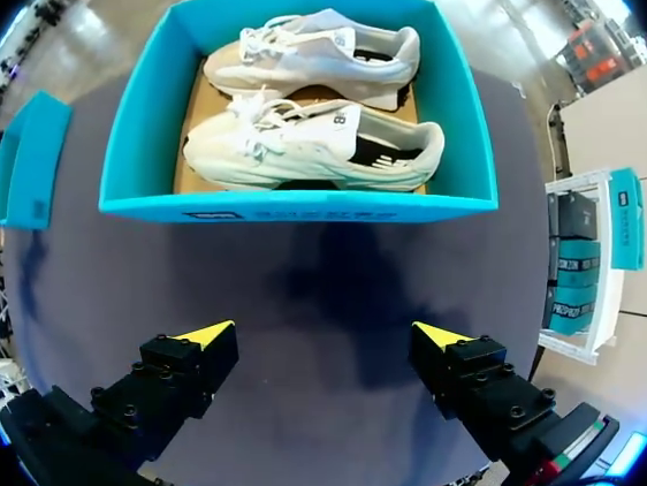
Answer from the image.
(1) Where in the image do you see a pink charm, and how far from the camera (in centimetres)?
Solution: The camera can't see the pink charm from here.
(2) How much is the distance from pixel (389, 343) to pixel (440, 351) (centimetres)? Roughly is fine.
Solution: 25 cm
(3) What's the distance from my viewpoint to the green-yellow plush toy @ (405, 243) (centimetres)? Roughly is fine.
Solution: No green-yellow plush toy in view, so I can't say.
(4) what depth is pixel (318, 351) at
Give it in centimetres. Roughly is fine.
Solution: 30 cm
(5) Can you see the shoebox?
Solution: Yes
